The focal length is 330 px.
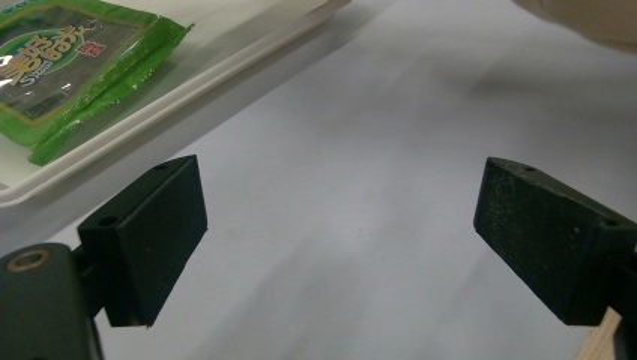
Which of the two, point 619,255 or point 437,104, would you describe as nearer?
point 619,255

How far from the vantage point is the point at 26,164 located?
0.17 m

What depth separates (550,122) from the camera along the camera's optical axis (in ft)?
0.59

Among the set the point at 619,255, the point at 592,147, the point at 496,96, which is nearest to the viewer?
the point at 619,255

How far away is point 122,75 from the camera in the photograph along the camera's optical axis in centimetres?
18.8

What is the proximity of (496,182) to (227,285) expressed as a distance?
0.11m

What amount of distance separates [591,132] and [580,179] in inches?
1.40

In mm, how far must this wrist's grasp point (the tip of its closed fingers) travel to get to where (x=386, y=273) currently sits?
49

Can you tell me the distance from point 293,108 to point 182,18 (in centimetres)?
13.3

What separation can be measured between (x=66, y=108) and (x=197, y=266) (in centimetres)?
11.5

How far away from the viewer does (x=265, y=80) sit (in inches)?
8.06

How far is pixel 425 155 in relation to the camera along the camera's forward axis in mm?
170

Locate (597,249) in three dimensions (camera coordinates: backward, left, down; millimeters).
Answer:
(-63, -54, 14)

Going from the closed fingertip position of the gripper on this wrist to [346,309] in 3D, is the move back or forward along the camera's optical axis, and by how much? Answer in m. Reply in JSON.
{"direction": "forward", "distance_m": 0.018}

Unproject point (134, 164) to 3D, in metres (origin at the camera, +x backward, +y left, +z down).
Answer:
(-0.172, 0.098, -0.009)

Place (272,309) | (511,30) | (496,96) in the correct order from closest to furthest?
(272,309)
(496,96)
(511,30)

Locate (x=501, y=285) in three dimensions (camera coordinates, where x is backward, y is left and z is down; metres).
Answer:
(-0.132, -0.074, 0.043)

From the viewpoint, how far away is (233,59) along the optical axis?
176mm

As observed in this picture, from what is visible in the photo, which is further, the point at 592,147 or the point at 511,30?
the point at 511,30

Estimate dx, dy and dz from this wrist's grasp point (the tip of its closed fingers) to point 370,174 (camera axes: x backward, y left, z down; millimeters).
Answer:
(-52, -16, -5)

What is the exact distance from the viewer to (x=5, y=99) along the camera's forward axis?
17.6cm

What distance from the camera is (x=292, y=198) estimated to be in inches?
6.22

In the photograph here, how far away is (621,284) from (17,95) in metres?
0.26

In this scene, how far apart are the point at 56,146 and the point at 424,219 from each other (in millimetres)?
187

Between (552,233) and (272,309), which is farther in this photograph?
(272,309)

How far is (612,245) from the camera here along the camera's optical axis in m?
0.06

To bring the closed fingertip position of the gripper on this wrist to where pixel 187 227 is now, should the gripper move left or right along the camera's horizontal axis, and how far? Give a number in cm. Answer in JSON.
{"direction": "left", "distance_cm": 4.6}
